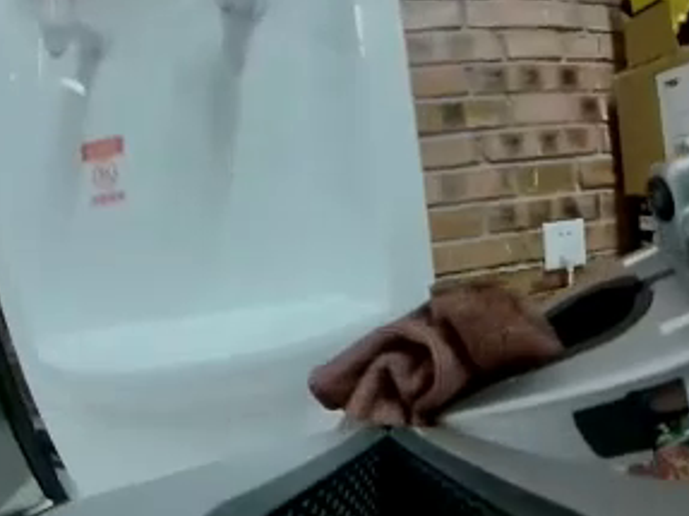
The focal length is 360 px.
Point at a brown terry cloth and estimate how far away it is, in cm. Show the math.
Position in the image: (471, 337)
Edges: (408, 314), (452, 399)
Span in the image = sqrt((452 - 408)**2 + (399 - 314)**2) = 96 px
True span ~ 3.3 cm
Distance = focal length * true span / span in the image = 360 * 3.3 / 96 = 12.4 cm
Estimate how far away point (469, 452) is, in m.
0.090
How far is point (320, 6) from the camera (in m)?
0.198
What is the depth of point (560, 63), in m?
0.593
